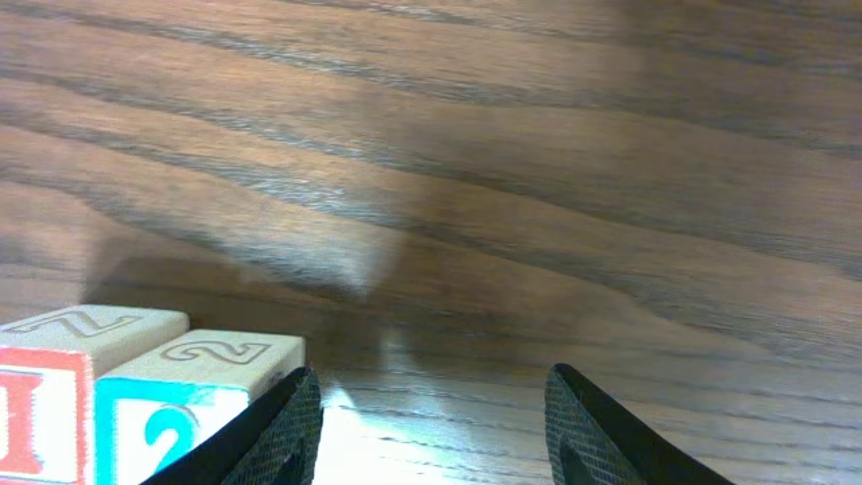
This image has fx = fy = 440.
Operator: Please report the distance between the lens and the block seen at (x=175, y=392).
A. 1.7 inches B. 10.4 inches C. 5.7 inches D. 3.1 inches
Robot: D
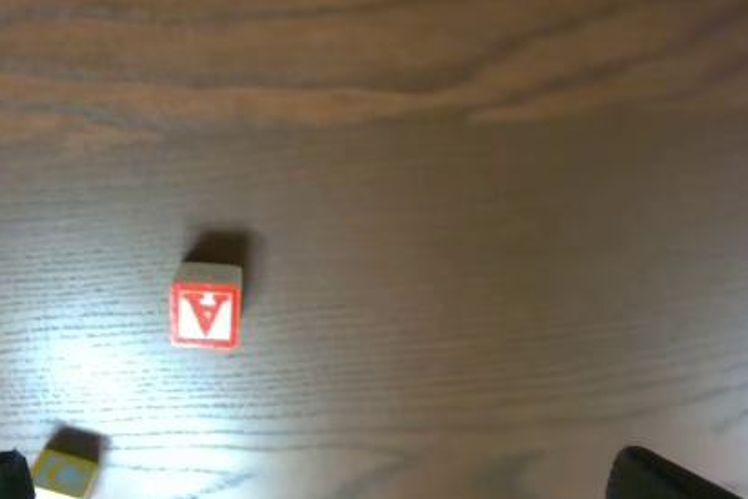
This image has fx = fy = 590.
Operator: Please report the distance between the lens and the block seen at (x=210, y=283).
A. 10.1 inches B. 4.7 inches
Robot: A
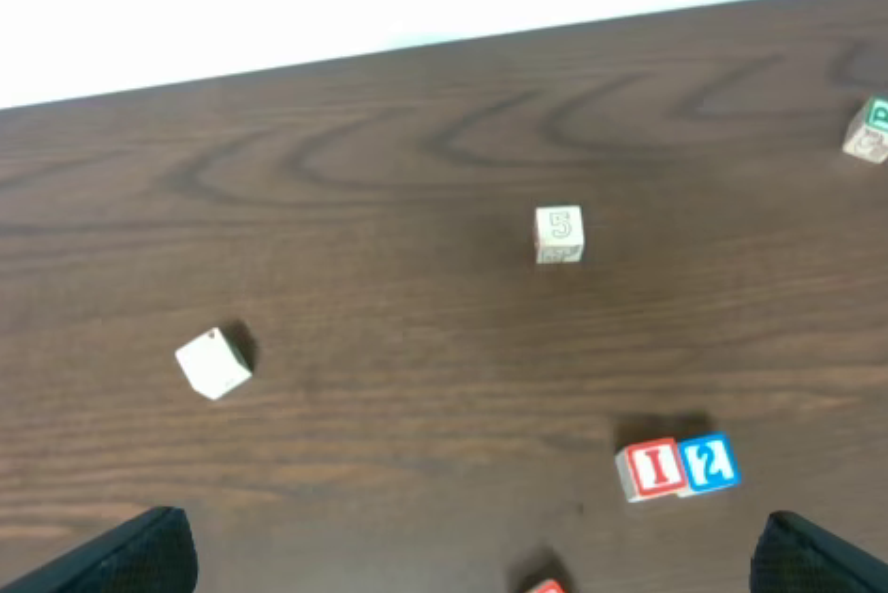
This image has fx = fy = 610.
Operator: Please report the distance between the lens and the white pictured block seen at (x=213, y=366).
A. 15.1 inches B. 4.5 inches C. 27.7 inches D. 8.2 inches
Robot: A
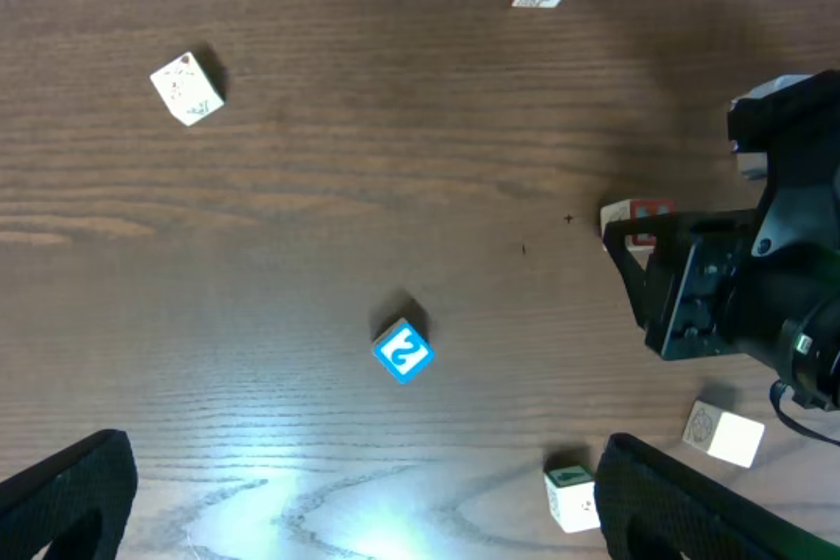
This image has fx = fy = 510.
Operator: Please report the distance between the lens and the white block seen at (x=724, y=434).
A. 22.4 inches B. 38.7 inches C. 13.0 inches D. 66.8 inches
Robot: C
